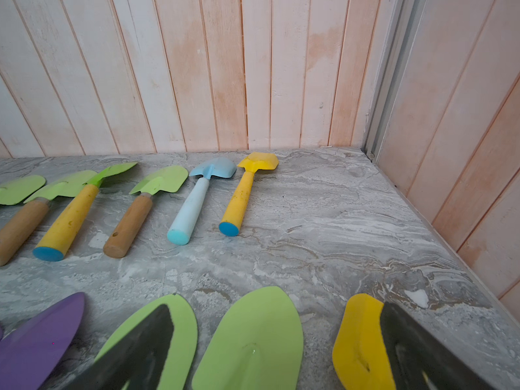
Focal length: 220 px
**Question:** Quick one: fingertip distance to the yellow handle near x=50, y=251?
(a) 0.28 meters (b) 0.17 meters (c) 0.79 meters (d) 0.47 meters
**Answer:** a

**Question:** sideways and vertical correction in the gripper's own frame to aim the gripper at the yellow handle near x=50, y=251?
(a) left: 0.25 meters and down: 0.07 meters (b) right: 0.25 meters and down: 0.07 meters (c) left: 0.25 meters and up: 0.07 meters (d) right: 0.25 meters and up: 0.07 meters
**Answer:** a

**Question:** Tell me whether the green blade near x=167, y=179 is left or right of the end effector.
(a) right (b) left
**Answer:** b

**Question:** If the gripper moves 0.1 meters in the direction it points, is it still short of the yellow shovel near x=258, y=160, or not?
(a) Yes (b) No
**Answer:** a

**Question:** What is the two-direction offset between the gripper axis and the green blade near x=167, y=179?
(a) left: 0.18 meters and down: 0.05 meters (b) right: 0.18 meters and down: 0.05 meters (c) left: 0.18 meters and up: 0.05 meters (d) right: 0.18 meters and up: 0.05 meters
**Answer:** a

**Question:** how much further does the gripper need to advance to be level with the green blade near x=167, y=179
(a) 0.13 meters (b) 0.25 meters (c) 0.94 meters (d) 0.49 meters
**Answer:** b

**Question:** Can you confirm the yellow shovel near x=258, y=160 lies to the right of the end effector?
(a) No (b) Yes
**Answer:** a

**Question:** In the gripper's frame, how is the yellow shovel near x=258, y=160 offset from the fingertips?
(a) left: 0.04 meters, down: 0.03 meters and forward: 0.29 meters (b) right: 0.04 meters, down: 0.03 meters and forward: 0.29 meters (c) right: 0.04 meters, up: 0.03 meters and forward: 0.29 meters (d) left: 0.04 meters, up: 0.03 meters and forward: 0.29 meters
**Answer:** a

